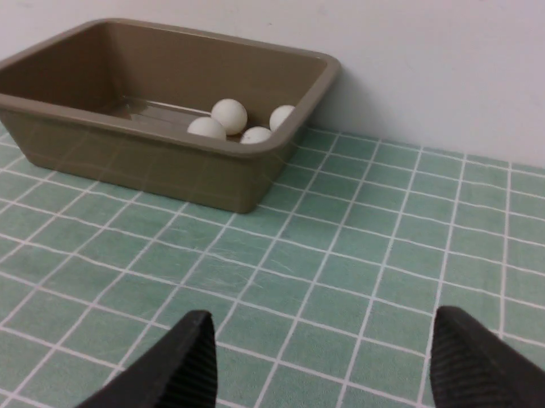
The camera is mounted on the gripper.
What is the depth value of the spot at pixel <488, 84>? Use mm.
Approx. 524 millimetres.
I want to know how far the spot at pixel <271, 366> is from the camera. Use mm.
Approx. 346 millimetres.
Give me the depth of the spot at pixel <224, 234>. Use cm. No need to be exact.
Approx. 45 centimetres.
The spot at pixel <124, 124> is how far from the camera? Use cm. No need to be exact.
Approx. 42 centimetres.
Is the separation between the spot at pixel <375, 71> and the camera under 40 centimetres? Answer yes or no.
No.
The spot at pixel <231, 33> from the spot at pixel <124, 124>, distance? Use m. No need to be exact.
Approx. 0.23 metres.
